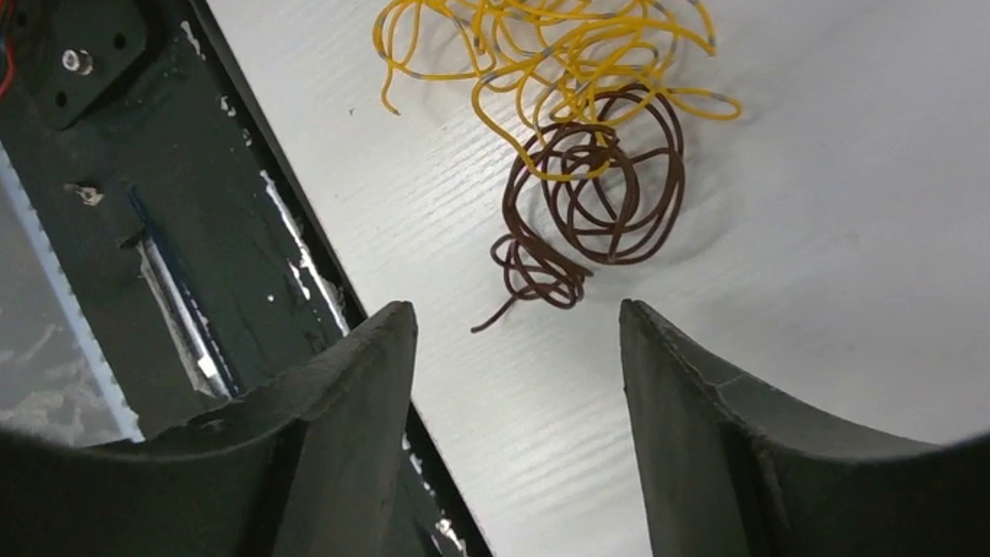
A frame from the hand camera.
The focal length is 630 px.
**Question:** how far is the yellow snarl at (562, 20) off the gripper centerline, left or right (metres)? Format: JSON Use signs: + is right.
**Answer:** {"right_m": 0.014}

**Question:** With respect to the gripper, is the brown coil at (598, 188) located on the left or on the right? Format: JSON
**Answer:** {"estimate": "right"}

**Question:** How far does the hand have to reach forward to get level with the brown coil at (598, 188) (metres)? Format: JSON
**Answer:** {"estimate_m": 0.053}

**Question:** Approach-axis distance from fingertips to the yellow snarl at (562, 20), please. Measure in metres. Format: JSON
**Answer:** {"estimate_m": 0.094}

